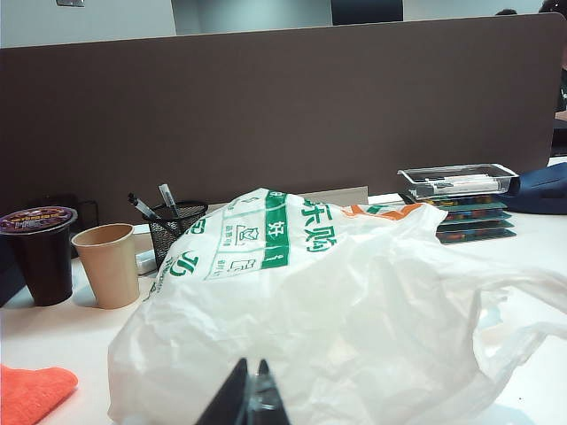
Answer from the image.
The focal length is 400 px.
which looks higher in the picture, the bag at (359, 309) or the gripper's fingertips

the bag at (359, 309)

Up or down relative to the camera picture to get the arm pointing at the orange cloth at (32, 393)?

down

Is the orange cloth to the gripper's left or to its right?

left

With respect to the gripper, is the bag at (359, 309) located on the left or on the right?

right

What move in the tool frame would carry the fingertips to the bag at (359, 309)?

56 mm right / 117 mm down / 151 mm forward

